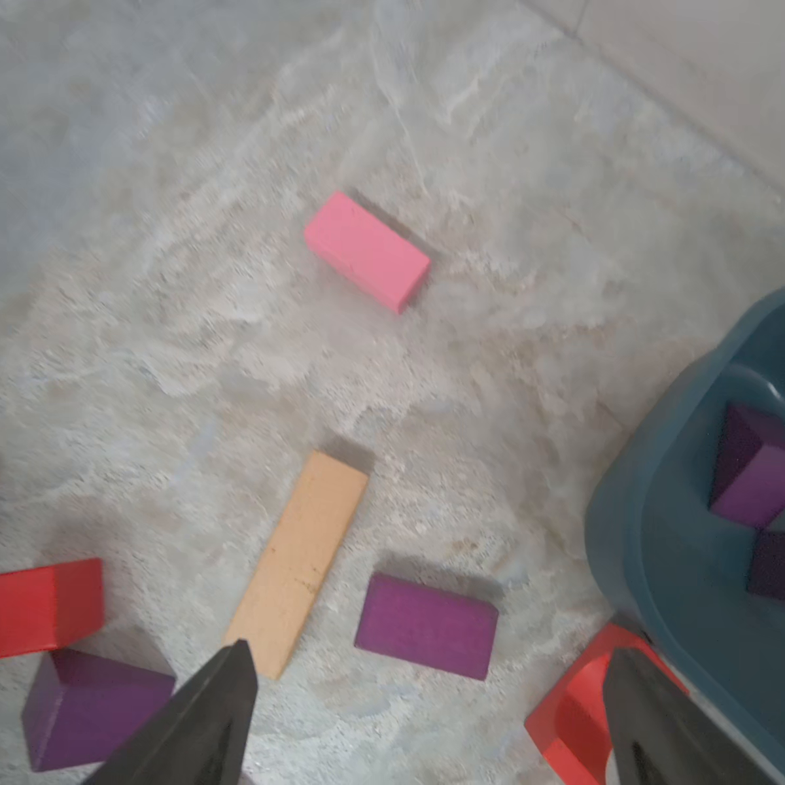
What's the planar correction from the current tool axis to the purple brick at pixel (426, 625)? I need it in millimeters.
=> 4 mm to the left and 80 mm down
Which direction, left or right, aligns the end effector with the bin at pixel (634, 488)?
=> right
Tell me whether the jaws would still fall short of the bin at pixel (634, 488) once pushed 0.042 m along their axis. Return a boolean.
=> true
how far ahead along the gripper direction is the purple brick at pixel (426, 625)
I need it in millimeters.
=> 71 mm
